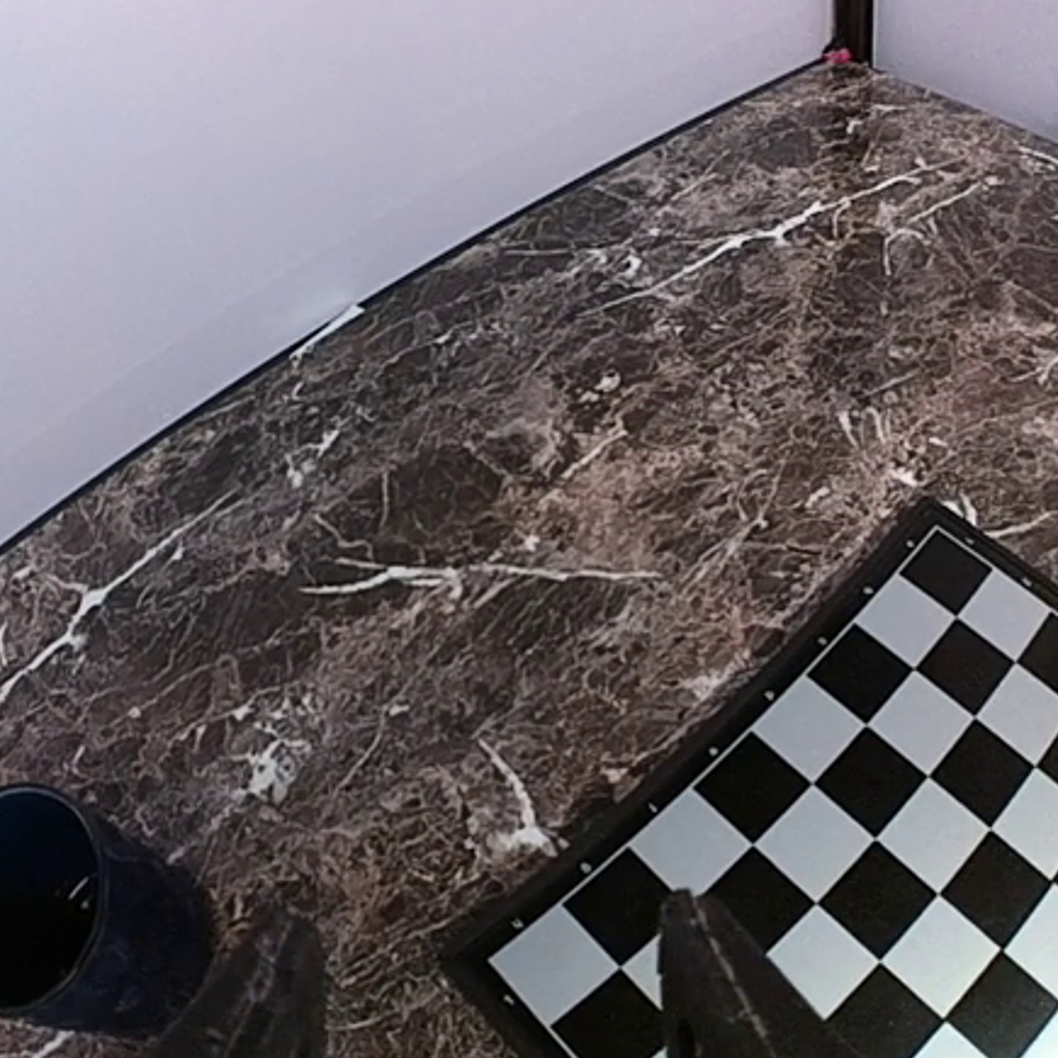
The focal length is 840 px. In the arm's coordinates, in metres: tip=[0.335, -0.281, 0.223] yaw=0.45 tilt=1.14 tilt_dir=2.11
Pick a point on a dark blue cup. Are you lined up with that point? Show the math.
Dark blue cup: pixel (64, 927)
Where the gripper would land if lowered vertically: (604, 1036)
Error right in the image ≈ -0.229 m
Error up in the image ≈ 0.036 m
Image right, in the arm's axes = (cos(yaw), sin(yaw)) = (cos(0.45), sin(0.45)) = (0.900, 0.435)
Image up, in the arm's axes = (-sin(yaw), cos(yaw)) = (-0.435, 0.900)
Move = error right · image right + error up · image up = -0.229 · (0.900, 0.435) + 0.036 · (-0.435, 0.900) = (-0.222, -0.067) m
New position = tip + move = (0.335, -0.281) + (-0.222, -0.067) = (0.113, -0.348) m
Length of the move = √((-0.222)² + (-0.067)²) = 0.232 m
Lined up (within 0.02 m)? 0.232 ≥ 0.02, so no
